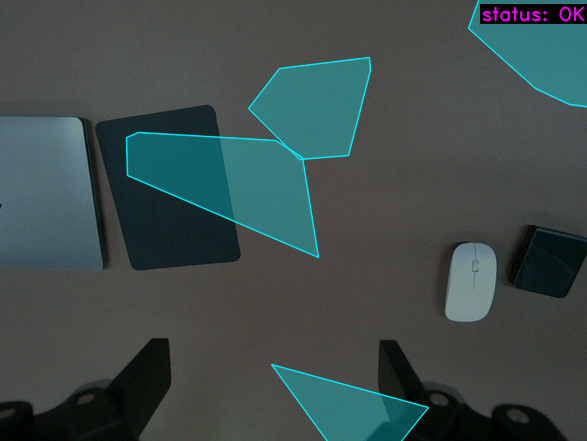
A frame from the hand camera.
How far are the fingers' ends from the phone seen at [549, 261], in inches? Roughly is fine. Approximately 17 inches
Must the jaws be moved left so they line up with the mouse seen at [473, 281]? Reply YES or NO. NO
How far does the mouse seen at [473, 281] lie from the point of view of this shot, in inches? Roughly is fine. Approximately 18 inches
